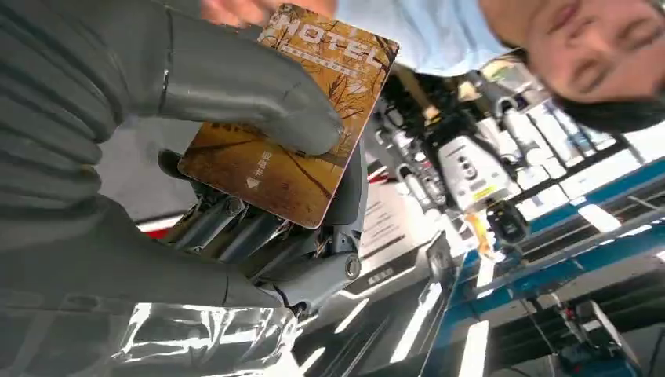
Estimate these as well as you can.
the surface at [181, 130] to the surface at [445, 201] dist	1.34 m
further back: the surface at [181, 130] or the surface at [445, 201]	the surface at [445, 201]
depth to the surface at [477, 114]	1.73 m
